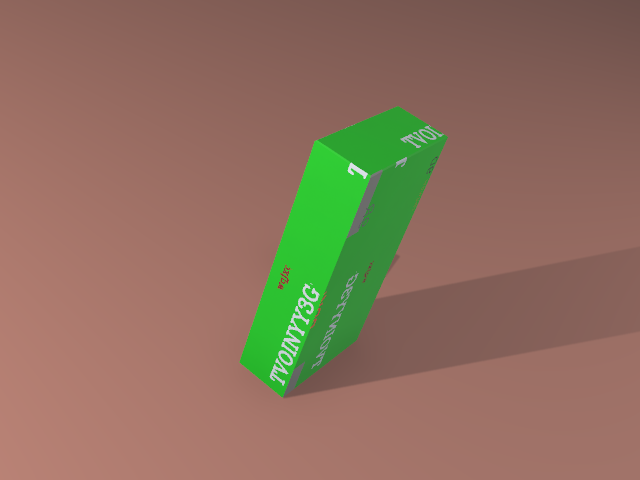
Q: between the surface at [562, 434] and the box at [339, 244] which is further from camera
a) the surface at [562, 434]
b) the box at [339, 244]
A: a) the surface at [562, 434]
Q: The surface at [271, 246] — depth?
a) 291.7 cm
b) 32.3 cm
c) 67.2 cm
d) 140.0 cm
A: c) 67.2 cm
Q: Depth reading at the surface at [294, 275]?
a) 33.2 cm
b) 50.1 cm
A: b) 50.1 cm
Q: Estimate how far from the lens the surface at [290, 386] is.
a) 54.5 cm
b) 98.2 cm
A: a) 54.5 cm
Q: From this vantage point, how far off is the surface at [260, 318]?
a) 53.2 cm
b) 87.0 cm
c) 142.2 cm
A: a) 53.2 cm
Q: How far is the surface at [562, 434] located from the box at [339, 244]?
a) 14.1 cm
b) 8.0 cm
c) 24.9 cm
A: c) 24.9 cm
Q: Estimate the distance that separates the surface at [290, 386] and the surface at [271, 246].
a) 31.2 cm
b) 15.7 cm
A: b) 15.7 cm
